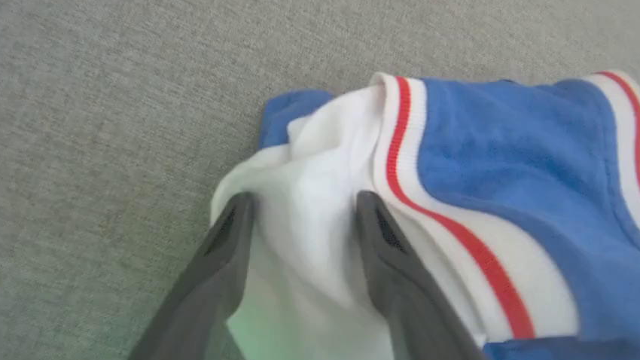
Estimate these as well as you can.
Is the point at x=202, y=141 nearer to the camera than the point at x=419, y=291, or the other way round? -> the point at x=419, y=291
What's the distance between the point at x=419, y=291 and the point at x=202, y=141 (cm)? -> 8 cm
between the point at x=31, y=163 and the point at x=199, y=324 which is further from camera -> the point at x=31, y=163
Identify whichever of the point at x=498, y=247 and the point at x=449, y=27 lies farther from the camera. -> the point at x=449, y=27
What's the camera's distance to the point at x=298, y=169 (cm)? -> 10 cm
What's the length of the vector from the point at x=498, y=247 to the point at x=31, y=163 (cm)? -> 14 cm
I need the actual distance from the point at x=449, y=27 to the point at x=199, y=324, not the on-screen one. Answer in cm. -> 17 cm
